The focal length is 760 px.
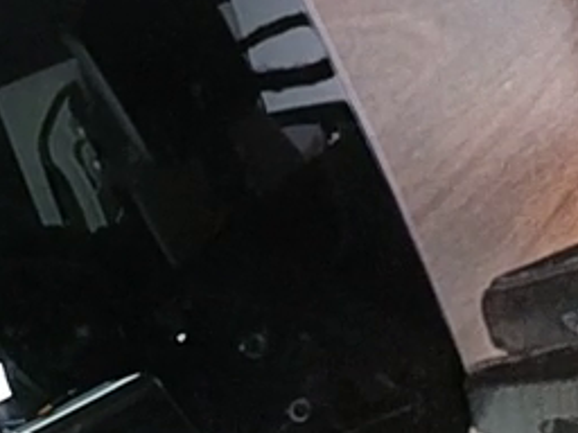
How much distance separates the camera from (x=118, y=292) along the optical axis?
0.090m

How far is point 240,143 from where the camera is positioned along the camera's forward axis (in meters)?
0.105

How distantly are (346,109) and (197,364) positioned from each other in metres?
0.048

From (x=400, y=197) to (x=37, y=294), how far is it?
88 mm

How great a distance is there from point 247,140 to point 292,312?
0.025m

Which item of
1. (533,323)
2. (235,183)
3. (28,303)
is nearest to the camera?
(28,303)

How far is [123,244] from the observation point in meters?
0.091

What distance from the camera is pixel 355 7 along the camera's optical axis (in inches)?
5.87

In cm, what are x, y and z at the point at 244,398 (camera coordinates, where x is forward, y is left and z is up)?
(10.3, 0.6, -2.5)

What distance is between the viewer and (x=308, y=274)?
0.370 feet

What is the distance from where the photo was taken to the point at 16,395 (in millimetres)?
80

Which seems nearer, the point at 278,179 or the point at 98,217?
the point at 98,217

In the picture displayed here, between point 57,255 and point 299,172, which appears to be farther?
point 299,172

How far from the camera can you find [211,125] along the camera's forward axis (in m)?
0.102

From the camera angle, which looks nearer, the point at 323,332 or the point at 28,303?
the point at 28,303

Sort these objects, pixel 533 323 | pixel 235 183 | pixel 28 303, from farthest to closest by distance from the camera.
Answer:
pixel 533 323, pixel 235 183, pixel 28 303

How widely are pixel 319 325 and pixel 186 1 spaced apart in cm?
5.1

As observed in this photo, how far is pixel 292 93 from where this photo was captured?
0.113 meters

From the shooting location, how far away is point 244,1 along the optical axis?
0.108m

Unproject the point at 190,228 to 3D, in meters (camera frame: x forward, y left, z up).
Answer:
(0.099, 0.013, -0.002)

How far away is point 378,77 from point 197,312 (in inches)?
2.89

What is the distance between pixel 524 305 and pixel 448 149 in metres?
0.044

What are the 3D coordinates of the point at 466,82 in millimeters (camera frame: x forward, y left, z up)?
(177, -43, 32)
